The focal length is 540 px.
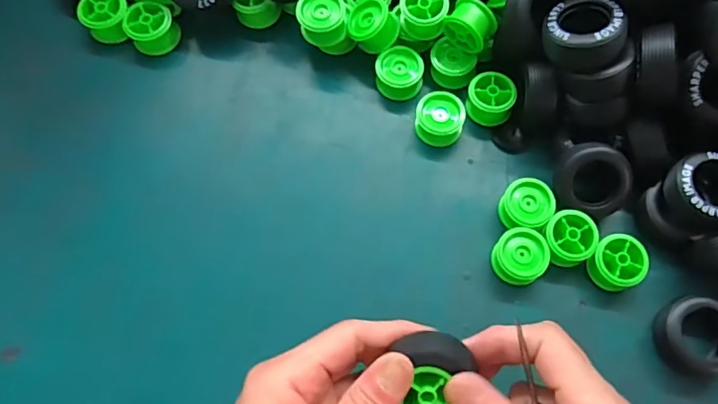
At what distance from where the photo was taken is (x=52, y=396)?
0.34 meters

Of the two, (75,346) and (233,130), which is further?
(233,130)

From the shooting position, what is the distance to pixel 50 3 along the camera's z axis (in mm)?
437

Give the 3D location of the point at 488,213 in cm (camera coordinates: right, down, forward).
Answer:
(9.2, 0.8, 36.3)

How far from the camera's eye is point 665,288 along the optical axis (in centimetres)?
34.3

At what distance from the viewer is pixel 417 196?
1.219 ft

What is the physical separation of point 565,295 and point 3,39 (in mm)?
447

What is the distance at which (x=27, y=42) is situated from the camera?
428 millimetres

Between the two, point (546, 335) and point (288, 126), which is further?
point (288, 126)

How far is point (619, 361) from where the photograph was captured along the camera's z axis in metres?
0.33

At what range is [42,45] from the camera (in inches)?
16.79

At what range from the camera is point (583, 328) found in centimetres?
33.6

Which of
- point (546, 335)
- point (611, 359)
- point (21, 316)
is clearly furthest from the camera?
point (21, 316)

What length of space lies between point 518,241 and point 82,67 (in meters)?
0.34

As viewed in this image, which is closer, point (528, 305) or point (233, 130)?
point (528, 305)

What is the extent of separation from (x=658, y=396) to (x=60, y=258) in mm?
400

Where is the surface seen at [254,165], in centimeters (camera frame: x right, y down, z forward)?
(-7.1, -2.6, 38.8)

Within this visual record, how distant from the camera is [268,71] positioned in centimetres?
41.5

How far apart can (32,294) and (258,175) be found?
0.16 meters

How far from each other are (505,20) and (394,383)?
9.67 inches

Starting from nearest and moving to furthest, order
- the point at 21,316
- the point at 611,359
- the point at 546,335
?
the point at 546,335, the point at 611,359, the point at 21,316

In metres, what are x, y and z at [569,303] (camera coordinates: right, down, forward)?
(0.141, 0.067, 0.340)

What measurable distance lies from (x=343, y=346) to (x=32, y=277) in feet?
0.78
